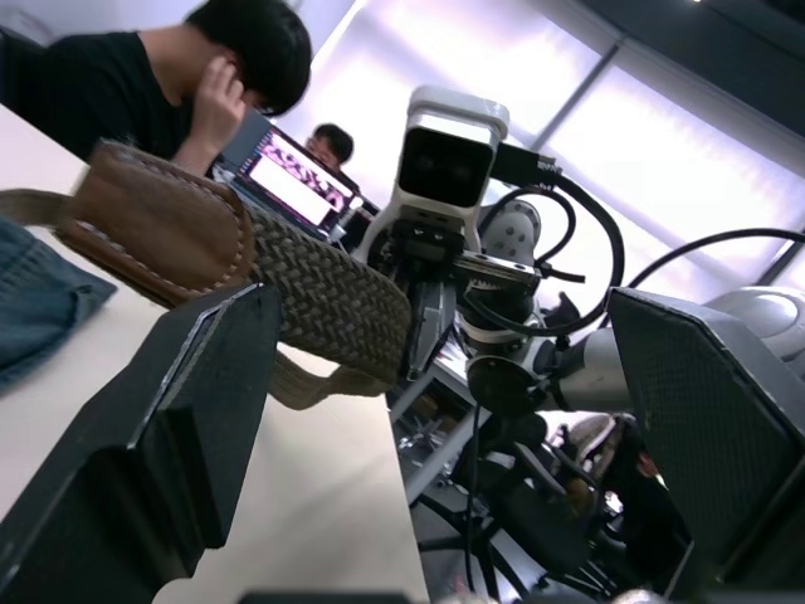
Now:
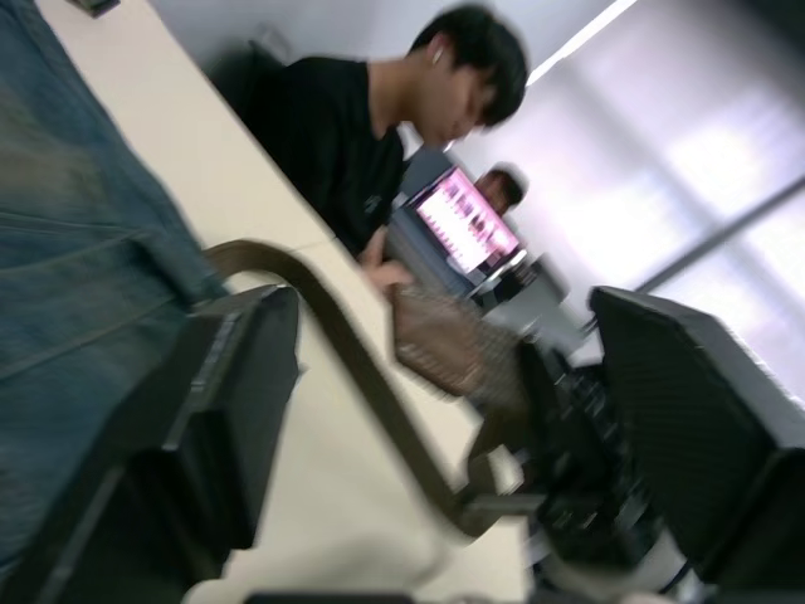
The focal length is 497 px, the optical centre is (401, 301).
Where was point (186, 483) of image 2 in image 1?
on the gripper
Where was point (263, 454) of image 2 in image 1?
on the gripper
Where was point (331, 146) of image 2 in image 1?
[126, 123]
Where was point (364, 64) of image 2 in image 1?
[135, 34]
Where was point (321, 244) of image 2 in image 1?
hidden
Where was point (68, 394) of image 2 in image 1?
out of view
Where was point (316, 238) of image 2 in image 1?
hidden
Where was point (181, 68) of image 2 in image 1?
out of view
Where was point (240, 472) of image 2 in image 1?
on the gripper
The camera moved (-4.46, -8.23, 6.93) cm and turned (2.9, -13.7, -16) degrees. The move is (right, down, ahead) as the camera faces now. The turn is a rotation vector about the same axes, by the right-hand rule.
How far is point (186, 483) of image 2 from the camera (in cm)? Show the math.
Same point in image 1: it moves with the camera, so can't triangulate
Estimated depth ≈ 5.8 cm
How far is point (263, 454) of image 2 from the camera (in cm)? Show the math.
Same point in image 1: it moves with the camera, so can't triangulate
Estimated depth ≈ 7.5 cm
